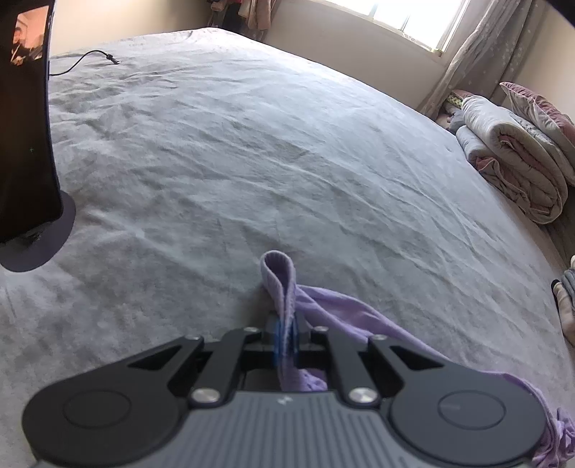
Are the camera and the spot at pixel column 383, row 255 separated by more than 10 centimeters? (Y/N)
Y
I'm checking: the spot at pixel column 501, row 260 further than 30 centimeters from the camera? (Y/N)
Y
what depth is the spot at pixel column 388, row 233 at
I'd say 28.1 centimeters.
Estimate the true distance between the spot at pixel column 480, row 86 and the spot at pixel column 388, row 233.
About 248.7 centimeters apart.
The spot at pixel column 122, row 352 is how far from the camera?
It's 12.3 centimeters away.
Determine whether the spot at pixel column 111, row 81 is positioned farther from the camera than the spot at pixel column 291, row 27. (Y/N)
N
